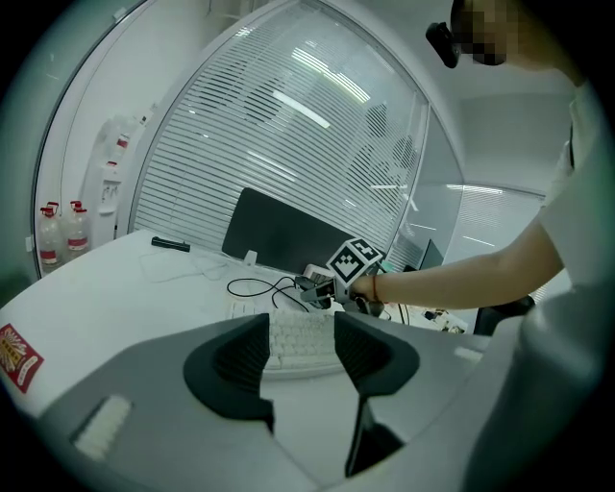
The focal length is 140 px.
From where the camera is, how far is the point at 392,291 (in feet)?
0.758

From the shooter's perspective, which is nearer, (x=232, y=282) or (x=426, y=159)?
(x=232, y=282)

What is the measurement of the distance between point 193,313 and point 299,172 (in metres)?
0.548

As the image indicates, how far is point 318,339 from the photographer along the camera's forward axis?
24.9cm

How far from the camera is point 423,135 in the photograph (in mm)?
750

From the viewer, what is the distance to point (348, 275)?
26.2 centimetres

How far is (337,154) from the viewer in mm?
575

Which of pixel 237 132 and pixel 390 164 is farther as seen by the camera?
pixel 390 164

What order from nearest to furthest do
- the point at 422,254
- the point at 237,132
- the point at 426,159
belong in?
the point at 237,132 < the point at 426,159 < the point at 422,254

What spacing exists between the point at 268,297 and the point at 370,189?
2.282ft

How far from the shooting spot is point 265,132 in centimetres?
43.8

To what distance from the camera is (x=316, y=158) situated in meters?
0.543

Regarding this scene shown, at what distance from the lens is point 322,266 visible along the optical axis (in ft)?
2.045

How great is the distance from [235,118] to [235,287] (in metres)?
0.558

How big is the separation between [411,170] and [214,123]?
44.57 inches

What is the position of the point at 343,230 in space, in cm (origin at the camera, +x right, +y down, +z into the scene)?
(17.9, -7.2, 68.8)

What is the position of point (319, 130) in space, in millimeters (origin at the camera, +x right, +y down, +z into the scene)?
(54, -480, 512)

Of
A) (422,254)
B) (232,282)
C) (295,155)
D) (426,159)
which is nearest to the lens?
(232,282)

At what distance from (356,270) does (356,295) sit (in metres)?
0.063

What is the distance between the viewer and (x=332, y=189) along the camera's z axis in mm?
609

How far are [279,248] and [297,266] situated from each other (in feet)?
0.364

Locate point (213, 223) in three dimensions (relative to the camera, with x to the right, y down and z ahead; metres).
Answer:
(-0.322, -0.075, 0.452)

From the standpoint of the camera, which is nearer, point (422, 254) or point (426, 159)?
point (426, 159)
